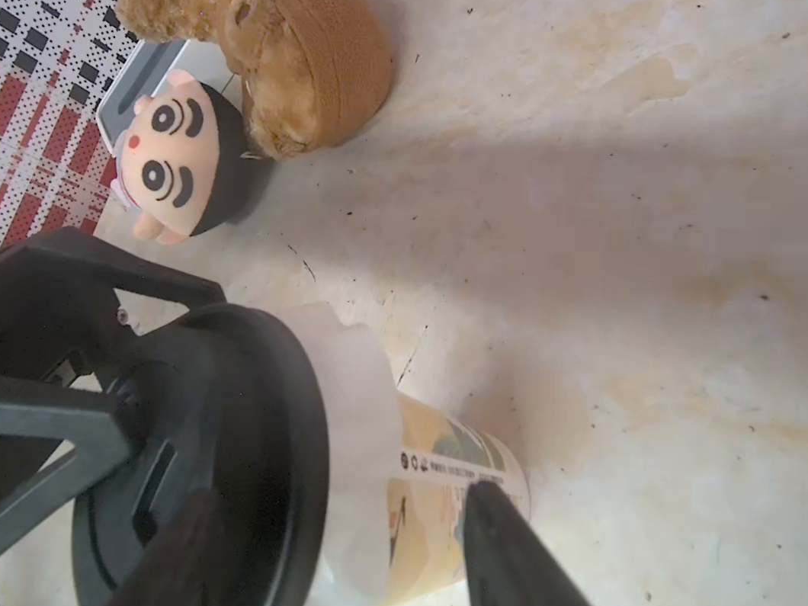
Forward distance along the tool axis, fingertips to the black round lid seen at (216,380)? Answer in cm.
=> about 3.8 cm
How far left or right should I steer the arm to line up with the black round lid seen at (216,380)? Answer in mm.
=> left: 31 mm
